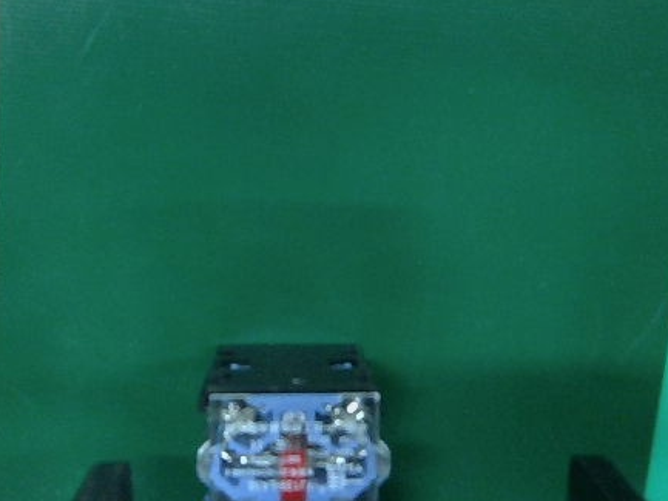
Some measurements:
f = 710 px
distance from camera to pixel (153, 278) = 0.160m.
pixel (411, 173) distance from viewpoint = 0.161m.
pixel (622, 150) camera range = 0.164m.
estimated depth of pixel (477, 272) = 0.167m.
